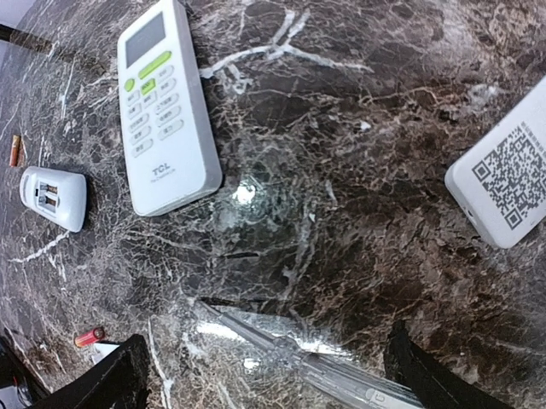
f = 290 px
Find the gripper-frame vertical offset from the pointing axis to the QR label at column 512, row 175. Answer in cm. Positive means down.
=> -6.5
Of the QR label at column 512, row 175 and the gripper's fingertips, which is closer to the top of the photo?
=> the QR label at column 512, row 175
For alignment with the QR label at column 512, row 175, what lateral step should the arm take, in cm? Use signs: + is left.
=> -8.1
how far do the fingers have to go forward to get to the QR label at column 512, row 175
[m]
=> 0.007
